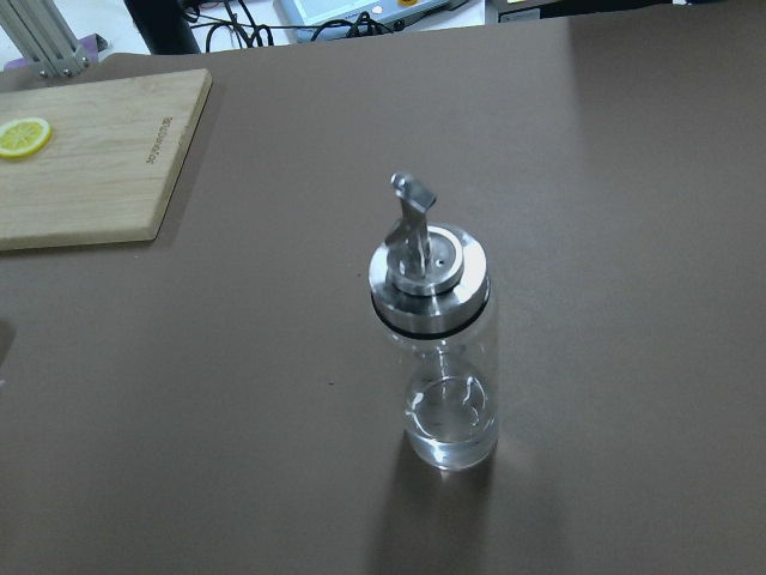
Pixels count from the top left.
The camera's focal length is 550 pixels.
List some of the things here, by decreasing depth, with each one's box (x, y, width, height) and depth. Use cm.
yellow lemon slice: [0, 117, 51, 41]; 58.7 cm
wooden cutting board: [0, 69, 212, 181]; 54.8 cm
clear glass oil bottle: [370, 174, 129, 297]; 22.5 cm

